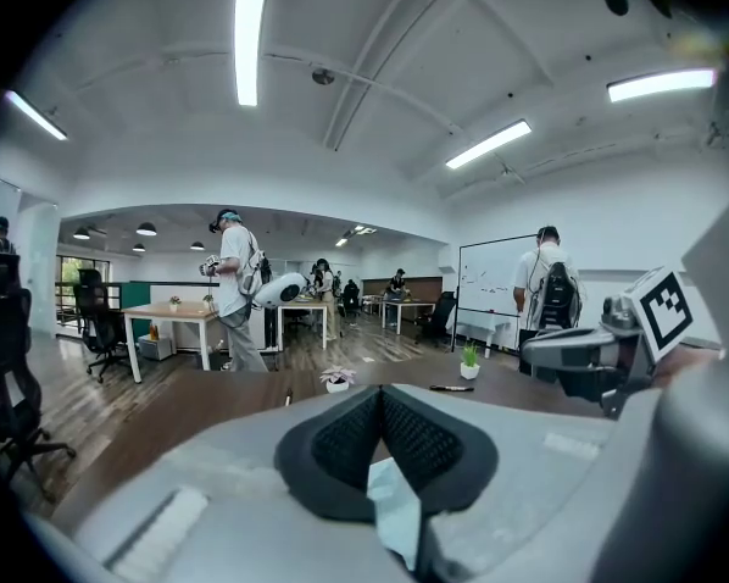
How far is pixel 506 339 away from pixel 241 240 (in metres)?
3.791

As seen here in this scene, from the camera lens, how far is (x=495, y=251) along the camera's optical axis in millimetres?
1898

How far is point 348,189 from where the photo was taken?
107.58 inches

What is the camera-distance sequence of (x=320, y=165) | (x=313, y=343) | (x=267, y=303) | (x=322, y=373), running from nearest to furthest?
(x=322, y=373), (x=267, y=303), (x=320, y=165), (x=313, y=343)

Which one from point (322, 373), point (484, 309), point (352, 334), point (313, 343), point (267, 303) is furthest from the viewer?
point (352, 334)

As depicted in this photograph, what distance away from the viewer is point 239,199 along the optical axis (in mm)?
2176

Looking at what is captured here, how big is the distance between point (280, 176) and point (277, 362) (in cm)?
262.3

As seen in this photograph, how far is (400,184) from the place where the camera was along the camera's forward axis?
3.055 meters

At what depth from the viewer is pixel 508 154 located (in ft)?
6.146

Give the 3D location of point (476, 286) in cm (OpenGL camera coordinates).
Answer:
(141.4, 7.1, -210.5)

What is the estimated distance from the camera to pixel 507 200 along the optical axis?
2449 millimetres

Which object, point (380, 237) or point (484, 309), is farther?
point (380, 237)

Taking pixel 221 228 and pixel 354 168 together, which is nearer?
pixel 221 228

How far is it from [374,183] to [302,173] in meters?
1.193

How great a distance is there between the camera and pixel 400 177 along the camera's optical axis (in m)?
3.051

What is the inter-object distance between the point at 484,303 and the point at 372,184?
8.322 ft

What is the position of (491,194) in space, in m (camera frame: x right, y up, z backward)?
(2.311, 1.794, -2.703)

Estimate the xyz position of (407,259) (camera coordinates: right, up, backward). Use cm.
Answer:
(114.3, 85.9, -474.0)

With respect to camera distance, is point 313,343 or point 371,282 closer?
point 313,343

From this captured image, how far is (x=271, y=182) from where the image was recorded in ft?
7.591

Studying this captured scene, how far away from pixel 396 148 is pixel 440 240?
6.230 feet

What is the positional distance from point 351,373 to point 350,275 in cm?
506.2

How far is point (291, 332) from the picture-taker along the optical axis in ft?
11.912
